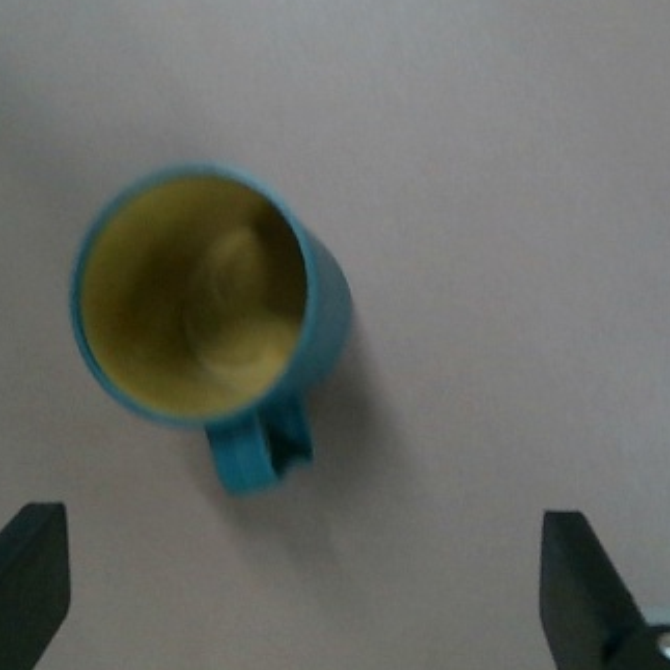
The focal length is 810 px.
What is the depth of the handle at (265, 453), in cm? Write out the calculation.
True size: about 2.3 cm
Edge pixels: (251, 415), (276, 481)
Size in pixels = sqrt((276 - 251)^2 + (481 - 415)^2) = 71 px
Depth = focal length * true size / size in pixels = 810 * 2.3 / 71 = 26.2 cm
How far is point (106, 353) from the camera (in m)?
0.267
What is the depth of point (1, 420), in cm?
35.8
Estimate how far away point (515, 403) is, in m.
0.328
